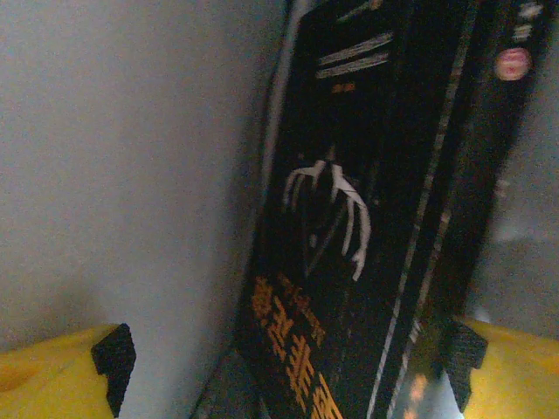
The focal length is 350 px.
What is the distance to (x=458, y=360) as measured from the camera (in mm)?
84

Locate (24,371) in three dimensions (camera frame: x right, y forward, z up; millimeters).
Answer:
(-52, 70, -33)

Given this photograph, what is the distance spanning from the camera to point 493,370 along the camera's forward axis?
71 mm

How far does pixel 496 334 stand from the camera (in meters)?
0.08

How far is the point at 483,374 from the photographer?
2.93 inches

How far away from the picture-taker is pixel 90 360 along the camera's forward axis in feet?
0.24

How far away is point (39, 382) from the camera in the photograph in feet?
0.20

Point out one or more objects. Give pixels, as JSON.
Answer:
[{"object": "black book", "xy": [349, 236]}]

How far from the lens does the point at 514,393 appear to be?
65 millimetres

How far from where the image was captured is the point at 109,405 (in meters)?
0.08

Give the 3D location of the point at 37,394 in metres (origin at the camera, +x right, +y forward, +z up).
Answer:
(-0.042, 0.060, -0.032)
